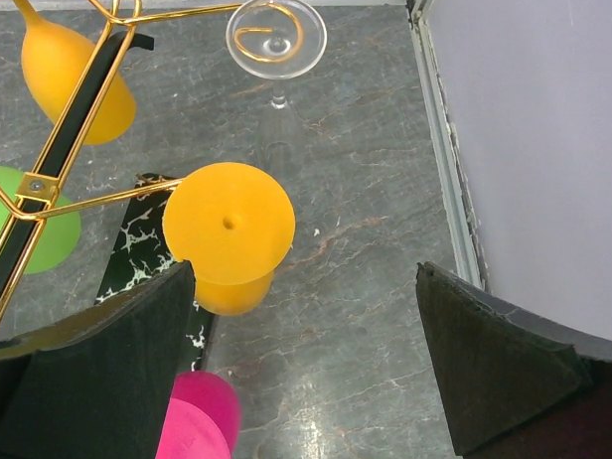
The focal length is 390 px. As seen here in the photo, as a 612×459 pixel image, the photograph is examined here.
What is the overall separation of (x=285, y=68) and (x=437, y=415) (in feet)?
1.404

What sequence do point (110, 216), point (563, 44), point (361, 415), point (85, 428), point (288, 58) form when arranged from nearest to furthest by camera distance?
point (85, 428), point (288, 58), point (563, 44), point (361, 415), point (110, 216)

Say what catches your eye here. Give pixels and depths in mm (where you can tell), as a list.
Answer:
- table (359,190): 540 mm
- opaque orange glass (230,234)
- clear wine glass (276,38)
- gold wire rack (72,104)

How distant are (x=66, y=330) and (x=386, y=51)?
24.89 inches

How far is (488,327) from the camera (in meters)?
0.091

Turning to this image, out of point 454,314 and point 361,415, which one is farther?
point 361,415

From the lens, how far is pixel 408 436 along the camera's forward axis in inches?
17.95

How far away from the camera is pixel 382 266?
0.512 metres

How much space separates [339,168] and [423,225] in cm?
14.1

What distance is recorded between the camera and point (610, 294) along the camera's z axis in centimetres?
34.6

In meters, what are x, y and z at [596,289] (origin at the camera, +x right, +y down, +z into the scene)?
(0.276, 0.057, 0.362)

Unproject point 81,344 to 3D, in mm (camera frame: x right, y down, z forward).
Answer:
(-44, 23, 76)

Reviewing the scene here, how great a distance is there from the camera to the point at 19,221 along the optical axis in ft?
0.722

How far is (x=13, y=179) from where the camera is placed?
1.006ft

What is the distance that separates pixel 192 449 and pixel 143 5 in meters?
0.647

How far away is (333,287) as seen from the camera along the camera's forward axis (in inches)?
19.71

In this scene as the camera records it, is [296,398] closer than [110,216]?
Yes

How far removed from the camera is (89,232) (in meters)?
0.502
